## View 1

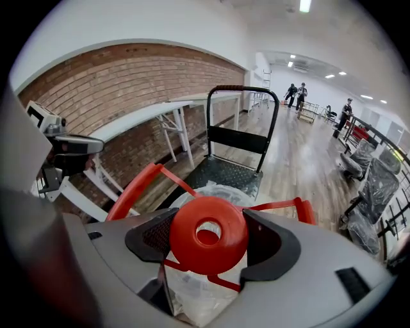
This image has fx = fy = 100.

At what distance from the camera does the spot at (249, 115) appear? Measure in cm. 281.8
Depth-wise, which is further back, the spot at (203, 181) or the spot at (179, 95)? spot at (179, 95)
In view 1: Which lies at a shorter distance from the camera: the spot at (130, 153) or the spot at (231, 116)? spot at (130, 153)
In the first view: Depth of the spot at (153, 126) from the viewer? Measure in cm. 98.6
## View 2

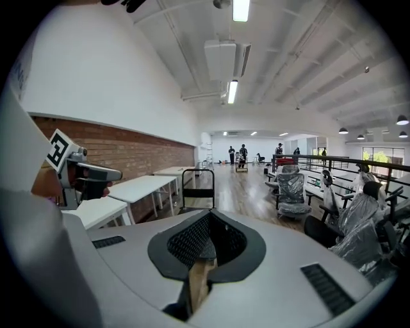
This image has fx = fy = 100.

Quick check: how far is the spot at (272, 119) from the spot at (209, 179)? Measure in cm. 401.8
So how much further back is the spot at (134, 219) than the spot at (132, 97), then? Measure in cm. 16.9
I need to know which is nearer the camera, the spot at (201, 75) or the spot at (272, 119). spot at (201, 75)
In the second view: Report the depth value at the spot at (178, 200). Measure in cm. 216.0
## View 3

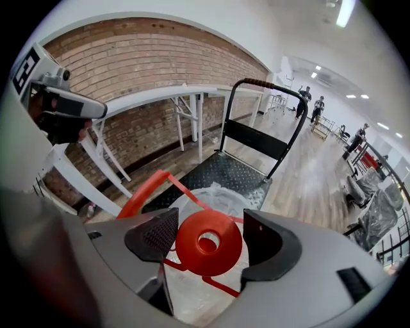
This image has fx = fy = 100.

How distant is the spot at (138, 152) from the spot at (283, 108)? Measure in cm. 584.4
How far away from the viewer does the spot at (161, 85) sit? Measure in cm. 71.7
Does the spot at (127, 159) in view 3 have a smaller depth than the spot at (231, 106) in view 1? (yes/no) Yes
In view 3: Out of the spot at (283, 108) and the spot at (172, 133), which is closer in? spot at (172, 133)
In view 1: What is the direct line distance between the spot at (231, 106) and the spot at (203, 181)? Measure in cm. 233.2
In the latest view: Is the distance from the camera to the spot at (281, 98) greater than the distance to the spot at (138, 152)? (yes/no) Yes
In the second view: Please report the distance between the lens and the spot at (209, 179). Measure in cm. 396.8
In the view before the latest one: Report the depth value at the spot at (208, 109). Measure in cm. 421.0
